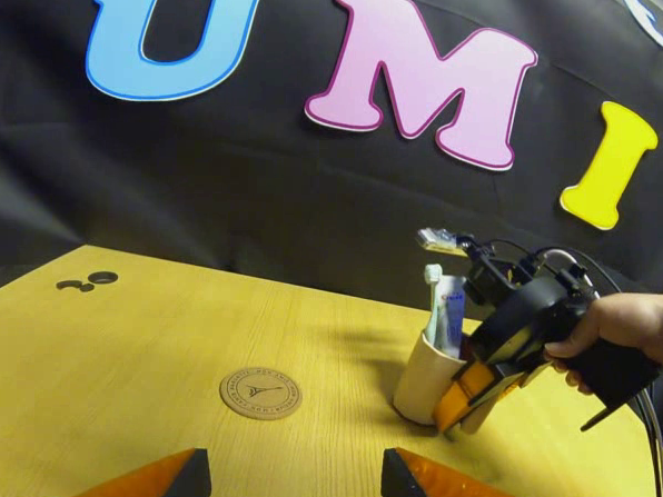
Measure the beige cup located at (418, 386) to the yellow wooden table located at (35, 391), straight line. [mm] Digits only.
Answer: 390
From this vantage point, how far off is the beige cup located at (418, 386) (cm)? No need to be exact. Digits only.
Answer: 34
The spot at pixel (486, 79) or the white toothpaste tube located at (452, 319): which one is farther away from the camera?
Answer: spot at pixel (486, 79)
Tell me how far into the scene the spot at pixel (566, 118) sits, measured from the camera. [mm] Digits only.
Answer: 531
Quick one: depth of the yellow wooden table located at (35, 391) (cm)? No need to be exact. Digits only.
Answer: 22
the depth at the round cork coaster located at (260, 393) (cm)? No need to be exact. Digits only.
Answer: 33
